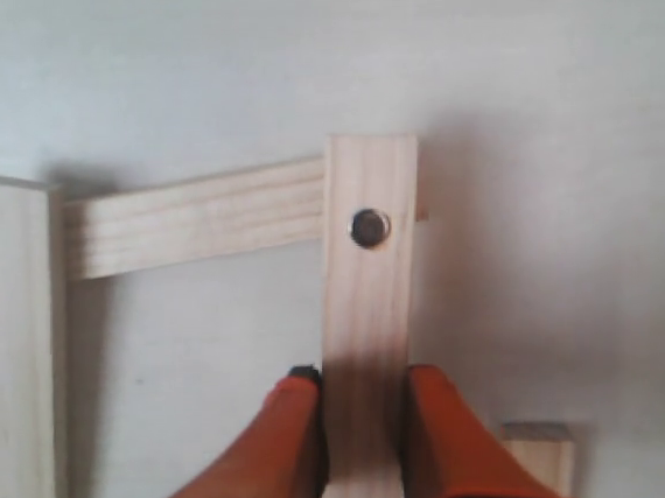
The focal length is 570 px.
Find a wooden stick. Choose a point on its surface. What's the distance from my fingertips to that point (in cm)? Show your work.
Where the fingertips would meet: pixel (365, 408), depth: about 12.0 cm
Wooden stick: pixel (371, 169), depth: about 10.1 cm
Forward = object depth - fingertip depth = 10.1 - 12.0 = -1.9 cm
Right of the fingertips: about 0.1 cm
Down from the fingertips: about -4.7 cm
Distance = sqrt(forward^2 + right^2 + down^2) = sqrt((-1.9)^2 + 0.1^2 + (-4.7)^2) = 5.1 cm
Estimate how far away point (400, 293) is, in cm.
10.4
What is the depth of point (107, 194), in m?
0.135
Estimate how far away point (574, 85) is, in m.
0.125
